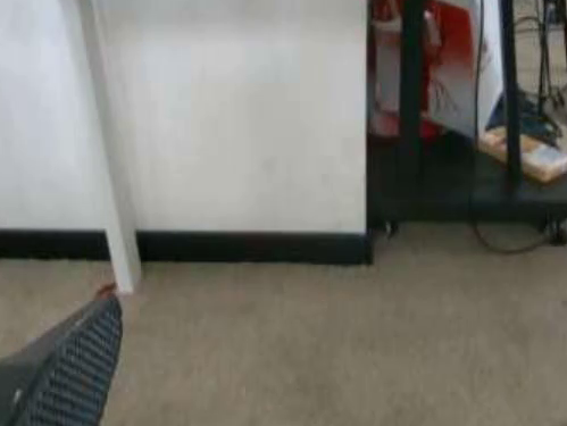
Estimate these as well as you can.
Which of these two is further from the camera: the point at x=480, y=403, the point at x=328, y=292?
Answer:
the point at x=328, y=292
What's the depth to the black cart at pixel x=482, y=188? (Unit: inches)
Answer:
around 43 inches
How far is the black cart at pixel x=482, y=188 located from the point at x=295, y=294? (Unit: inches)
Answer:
around 16 inches
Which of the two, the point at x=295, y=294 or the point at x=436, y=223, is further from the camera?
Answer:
the point at x=436, y=223
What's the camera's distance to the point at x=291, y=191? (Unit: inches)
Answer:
around 40 inches
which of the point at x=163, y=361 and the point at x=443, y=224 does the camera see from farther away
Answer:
the point at x=443, y=224
